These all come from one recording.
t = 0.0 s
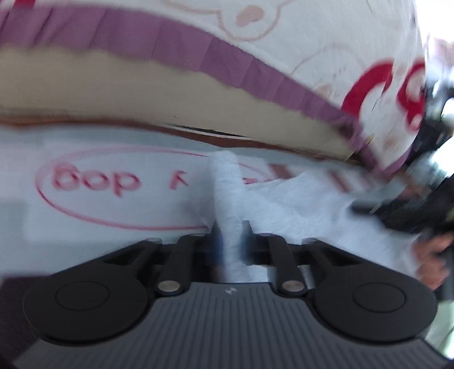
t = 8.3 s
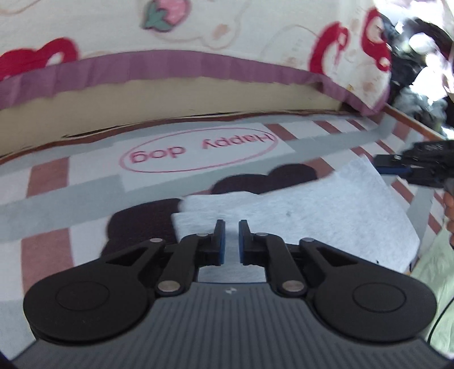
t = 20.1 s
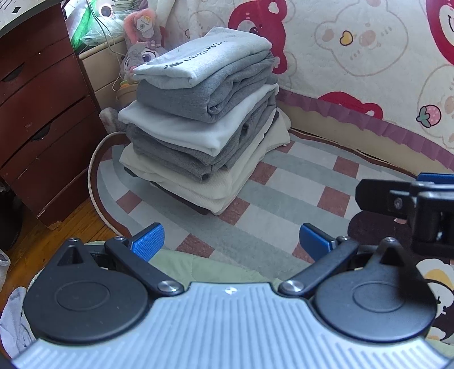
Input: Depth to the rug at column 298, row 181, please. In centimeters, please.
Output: The distance from the camera to the rug at column 298, row 181 comes out to 50.9 cm.
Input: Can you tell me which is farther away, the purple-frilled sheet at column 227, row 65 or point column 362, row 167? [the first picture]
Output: Between the purple-frilled sheet at column 227, row 65 and point column 362, row 167, the object deeper in the scene is point column 362, row 167.
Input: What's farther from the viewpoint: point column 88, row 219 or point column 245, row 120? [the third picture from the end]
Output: Of point column 88, row 219 and point column 245, row 120, the one farther from the camera is point column 245, row 120.
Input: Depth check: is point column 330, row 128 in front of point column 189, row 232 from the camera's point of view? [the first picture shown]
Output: no
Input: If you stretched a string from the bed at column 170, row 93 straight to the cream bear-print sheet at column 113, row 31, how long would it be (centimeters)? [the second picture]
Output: Measured in 3D, the distance from the bed at column 170, row 93 to the cream bear-print sheet at column 113, row 31 is 15.5 cm.
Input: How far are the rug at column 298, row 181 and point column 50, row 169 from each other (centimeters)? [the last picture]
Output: From the rug at column 298, row 181 to point column 50, row 169 it is 67.5 cm.
